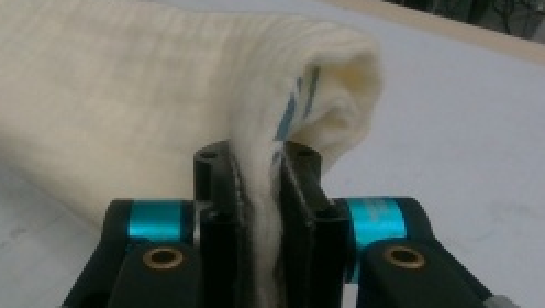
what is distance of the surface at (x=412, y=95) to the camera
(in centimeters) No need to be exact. Roughly 35 centimeters from the viewpoint.
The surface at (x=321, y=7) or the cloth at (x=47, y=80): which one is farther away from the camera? The surface at (x=321, y=7) sits farther back.
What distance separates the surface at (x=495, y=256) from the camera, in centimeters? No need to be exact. 24 centimeters from the camera.
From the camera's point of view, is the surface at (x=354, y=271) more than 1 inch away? yes
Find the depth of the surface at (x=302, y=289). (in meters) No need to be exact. Close to 0.08 meters.
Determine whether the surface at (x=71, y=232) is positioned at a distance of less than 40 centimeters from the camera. yes
